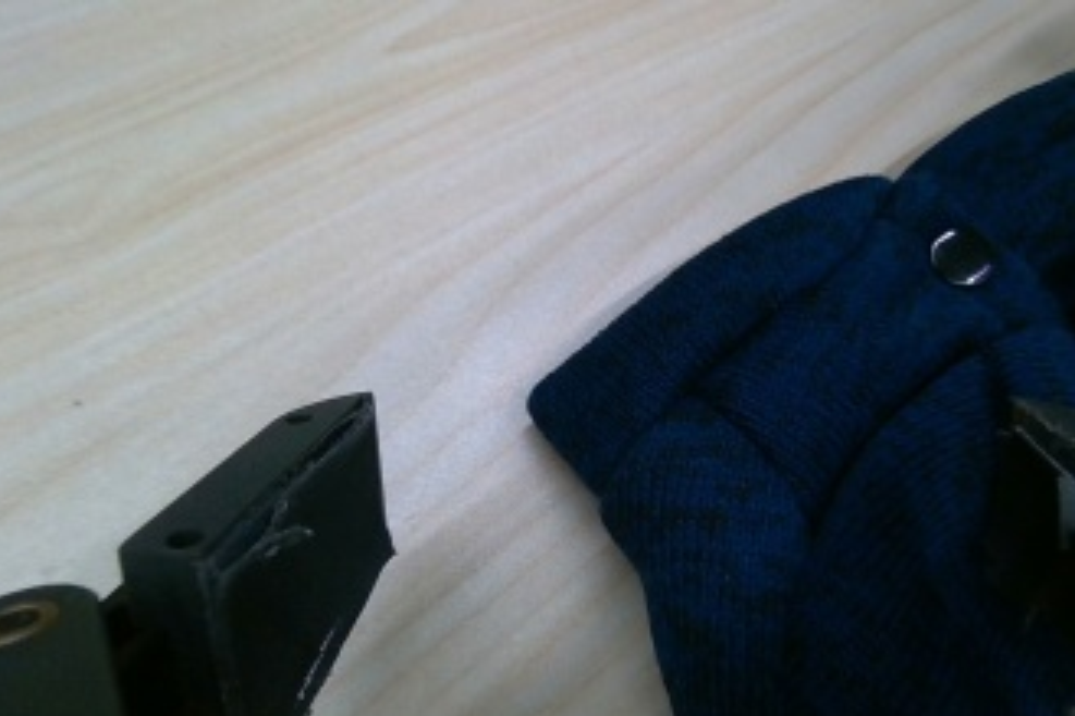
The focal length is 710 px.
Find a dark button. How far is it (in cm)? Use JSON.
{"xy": [959, 253], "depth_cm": 12.4}
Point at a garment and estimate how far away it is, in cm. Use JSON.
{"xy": [772, 416], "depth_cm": 10.0}
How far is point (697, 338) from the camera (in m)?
0.11
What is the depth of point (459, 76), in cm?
16.9
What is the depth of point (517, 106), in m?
0.17
